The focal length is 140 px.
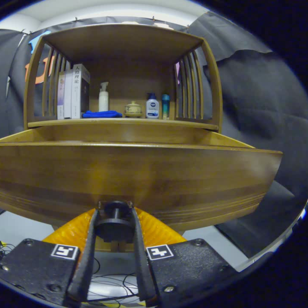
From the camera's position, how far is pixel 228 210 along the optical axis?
19.1 cm

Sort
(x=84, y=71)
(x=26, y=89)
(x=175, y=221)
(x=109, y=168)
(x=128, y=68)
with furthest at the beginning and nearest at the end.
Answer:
(x=128, y=68)
(x=84, y=71)
(x=26, y=89)
(x=175, y=221)
(x=109, y=168)

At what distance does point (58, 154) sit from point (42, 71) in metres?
1.14

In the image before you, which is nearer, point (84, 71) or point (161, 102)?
point (84, 71)

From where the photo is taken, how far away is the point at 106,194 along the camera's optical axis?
0.442 feet

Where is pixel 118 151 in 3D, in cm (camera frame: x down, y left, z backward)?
(-0.3, 3.3, -12.5)

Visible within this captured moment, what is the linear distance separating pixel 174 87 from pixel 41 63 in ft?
3.44

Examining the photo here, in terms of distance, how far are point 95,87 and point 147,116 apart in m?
0.31

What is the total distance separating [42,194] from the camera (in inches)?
4.59

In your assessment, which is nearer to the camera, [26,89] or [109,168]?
[109,168]

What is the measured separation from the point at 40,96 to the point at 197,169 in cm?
112.5

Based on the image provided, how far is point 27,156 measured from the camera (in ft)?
0.33

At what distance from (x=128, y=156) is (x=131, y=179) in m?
0.03

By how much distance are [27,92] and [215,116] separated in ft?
1.75

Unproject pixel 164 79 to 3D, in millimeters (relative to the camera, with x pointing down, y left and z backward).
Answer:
(-440, -80, -618)

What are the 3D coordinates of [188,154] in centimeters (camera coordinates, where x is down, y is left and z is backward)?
(0.0, -3.7, -14.3)

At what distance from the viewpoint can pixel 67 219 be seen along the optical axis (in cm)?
13.0

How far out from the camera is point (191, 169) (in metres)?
0.15

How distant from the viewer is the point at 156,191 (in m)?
0.15

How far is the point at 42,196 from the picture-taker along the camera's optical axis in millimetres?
117

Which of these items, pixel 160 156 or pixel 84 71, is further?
pixel 84 71

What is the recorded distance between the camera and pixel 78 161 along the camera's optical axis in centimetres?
11.8

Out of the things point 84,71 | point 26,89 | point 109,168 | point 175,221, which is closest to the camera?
point 109,168
